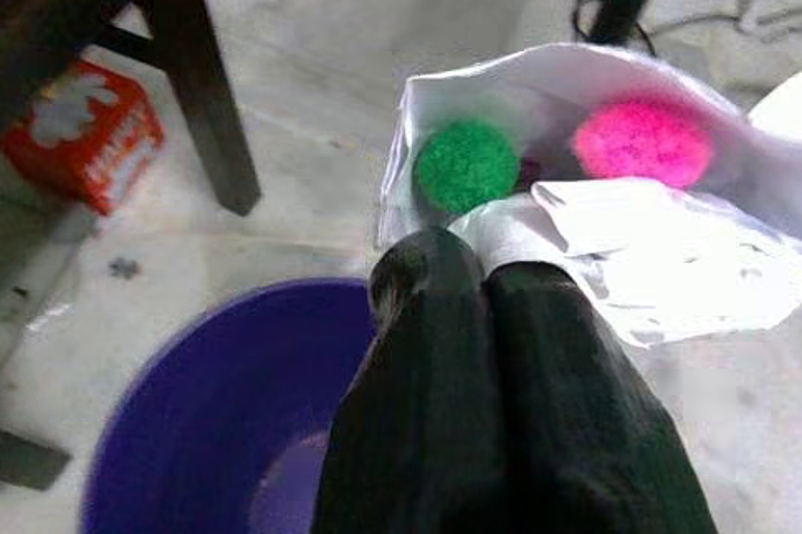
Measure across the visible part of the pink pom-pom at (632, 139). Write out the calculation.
Actual span ≈ 2.5 cm
Edges: (576, 132), (712, 150)
Apparent span = √((712 - 576)² + (150 - 132)²) = 137 px
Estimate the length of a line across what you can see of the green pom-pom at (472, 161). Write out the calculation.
Actual span ≈ 2.1 cm
Edges: (411, 189), (510, 145)
Apparent span = √((510 - 411)² + (189 - 145)²) = 108 px
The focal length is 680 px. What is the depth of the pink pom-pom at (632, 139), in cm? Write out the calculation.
Distance = focal length × actual span / apparent span = 680 × 2.5 / 137 = 12.4 cm
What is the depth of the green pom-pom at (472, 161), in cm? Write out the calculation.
Distance = focal length × actual span / apparent span = 680 × 2.1 / 108 = 13.2 cm
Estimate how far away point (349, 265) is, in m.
0.779
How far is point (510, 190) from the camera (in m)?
0.126
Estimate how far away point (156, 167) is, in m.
0.817
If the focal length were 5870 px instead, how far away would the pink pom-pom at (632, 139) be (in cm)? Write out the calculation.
Distance = focal length × actual span / apparent span = 5870 × 2.5 / 137 = 107.1 cm
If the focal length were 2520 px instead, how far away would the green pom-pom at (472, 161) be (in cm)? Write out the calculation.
Distance = focal length × actual span / apparent span = 2520 × 2.1 / 108 = 49.0 cm
